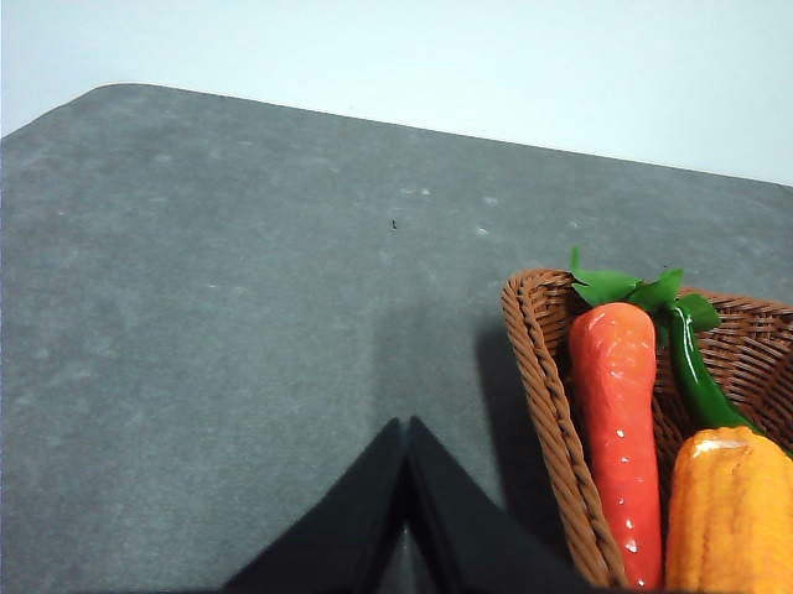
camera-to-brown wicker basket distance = 33 cm
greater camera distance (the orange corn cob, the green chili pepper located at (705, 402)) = The green chili pepper
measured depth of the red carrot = 26 cm
